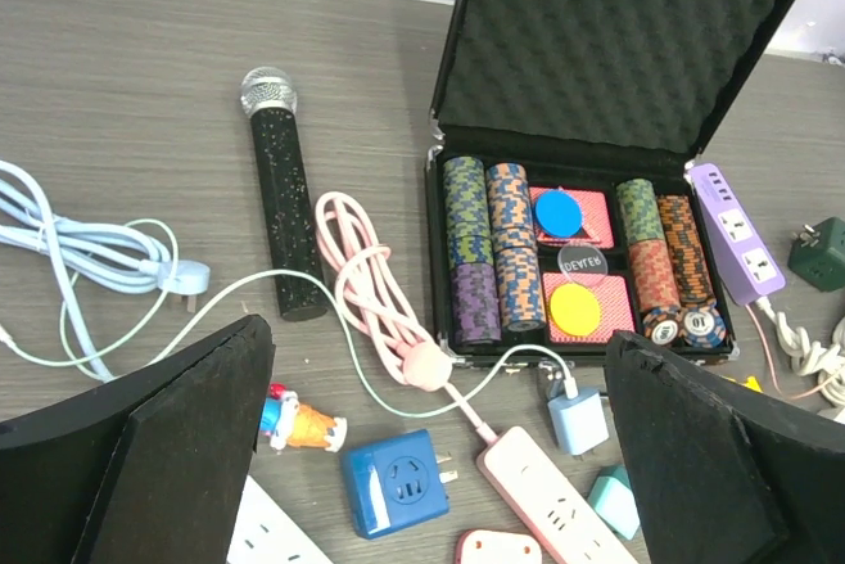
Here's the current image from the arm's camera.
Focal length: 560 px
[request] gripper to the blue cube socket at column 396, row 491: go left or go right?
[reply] Left
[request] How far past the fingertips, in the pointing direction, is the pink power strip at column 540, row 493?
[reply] 2.4in
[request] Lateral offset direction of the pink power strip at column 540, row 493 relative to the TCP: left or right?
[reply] Right
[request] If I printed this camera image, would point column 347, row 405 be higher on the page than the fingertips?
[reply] No
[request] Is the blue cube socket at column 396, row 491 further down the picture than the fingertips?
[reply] Yes
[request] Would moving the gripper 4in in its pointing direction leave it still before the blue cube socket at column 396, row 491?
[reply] No
